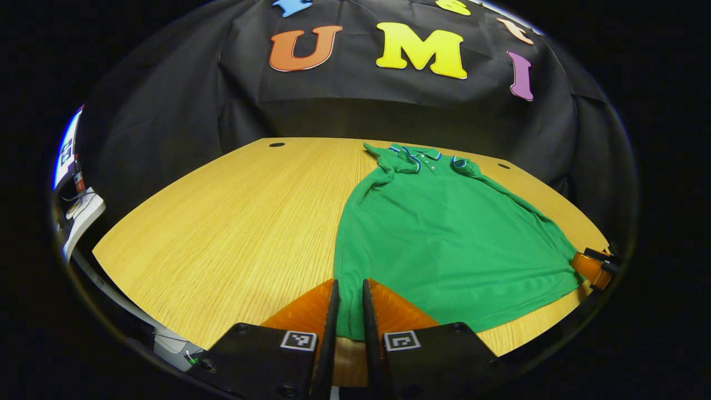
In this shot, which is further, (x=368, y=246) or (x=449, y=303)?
(x=368, y=246)

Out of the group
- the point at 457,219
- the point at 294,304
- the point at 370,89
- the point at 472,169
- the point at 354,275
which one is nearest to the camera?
the point at 294,304

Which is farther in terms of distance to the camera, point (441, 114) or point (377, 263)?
point (441, 114)

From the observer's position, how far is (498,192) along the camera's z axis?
287 millimetres

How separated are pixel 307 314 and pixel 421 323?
6.5cm

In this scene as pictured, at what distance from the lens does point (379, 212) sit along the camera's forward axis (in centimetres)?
23.4

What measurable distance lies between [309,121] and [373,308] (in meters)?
0.664

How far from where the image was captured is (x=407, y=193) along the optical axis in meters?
0.272

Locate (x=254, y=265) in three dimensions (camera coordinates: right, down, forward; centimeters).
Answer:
(-10.0, 7.2, 14.7)

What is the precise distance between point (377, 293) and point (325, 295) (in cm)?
3.7

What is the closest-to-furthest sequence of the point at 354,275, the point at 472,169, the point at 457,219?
the point at 354,275, the point at 457,219, the point at 472,169

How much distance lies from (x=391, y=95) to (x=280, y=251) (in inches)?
24.83

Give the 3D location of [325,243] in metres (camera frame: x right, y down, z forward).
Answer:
(-0.031, 0.051, 0.184)

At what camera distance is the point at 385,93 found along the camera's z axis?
1.683 feet

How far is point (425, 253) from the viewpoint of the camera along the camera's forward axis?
172 mm

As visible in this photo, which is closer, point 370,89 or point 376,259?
point 376,259

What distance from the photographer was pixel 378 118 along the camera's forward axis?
1.859 feet

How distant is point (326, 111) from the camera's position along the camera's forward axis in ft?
1.838

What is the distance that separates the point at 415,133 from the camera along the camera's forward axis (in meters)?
0.587

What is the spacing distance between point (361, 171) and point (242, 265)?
0.905ft

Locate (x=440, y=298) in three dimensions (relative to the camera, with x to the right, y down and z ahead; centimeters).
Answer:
(7.6, 9.7, 12.3)

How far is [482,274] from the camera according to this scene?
13.8 centimetres

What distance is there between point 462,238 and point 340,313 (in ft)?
0.567
